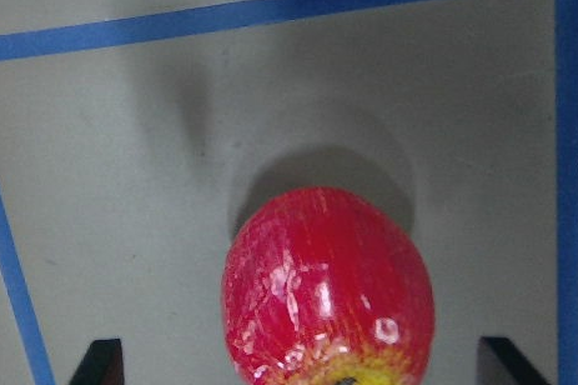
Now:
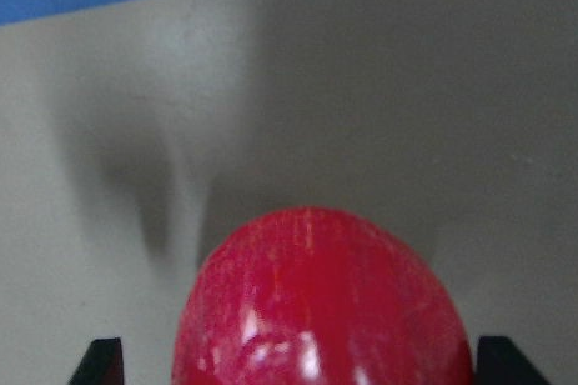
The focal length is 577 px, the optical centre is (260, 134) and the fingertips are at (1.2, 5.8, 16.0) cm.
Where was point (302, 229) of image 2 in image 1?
[318, 200]
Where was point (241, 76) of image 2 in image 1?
[265, 93]
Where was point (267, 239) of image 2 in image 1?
[294, 207]
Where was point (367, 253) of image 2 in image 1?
[363, 215]
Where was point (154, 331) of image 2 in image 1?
[188, 278]
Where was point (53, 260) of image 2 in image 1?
[113, 222]
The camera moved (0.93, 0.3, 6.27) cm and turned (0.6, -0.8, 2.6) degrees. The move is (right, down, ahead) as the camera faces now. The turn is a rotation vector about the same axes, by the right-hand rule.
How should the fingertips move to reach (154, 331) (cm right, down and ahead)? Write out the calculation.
Same point in image 1: (188, 278)
Lens distortion: small
Without the rotation = (188, 278) rotated by (-0.6, 0.8, -2.6) degrees = (203, 287)
Disparity in x = 203 - 154 = 49 px
Pixels from centre = 203 - 260 = -57 px
Depth = (focal length * move right - pixels from centre * move ahead) / disparity = (577 * 0.93 - (-57) * 6.27) / 49 = (536.61 - (-357.39)) / 49 = 894 / 49 = 18.2 cm
Right of the camera = (x - centre x) * depth / focal length = (154 - 260) * 18.2 / 577 = -3.3 cm
Down from the camera = (y - centre y) * depth / focal length = (331 - 134) * 18.2 / 577 = 6.2 cm
Offset = (right, down, depth) - fingertips = (-3.3, 6.2, 18.2) - (1.2, 5.8, 16.0) = (-4.5, 0.4, 2.2) cm
Between the fingers? no
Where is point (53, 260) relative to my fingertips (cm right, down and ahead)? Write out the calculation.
Same point in image 1: (113, 222)
Lens distortion: small
Without the rotation = (113, 222) rotated by (-0.6, 0.8, -2.6) degrees = (126, 234)
Disparity in x = 126 - 53 = 73 px
Pixels from centre = 126 - 260 = -134 px
Depth = (focal length * move right - pixels from centre * move ahead) / disparity = (577 * 0.93 - (-134) * 6.27) / 73 = (536.61 - (-840.18)) / 73 = 1376.79 / 73 = 18.9 cm
Right of the camera = (x - centre x) * depth / focal length = (53 - 260) * 18.9 / 577 = -6.8 cm
Down from the camera = (y - centre y) * depth / focal length = (260 - 134) * 18.9 / 577 = 4.1 cm
Offset = (right, down, depth) - fingertips = (-6.8, 4.1, 18.9) - (1.2, 5.8, 16.0) = (-8.0, -1.7, 2.9) cm
Between the fingers? no
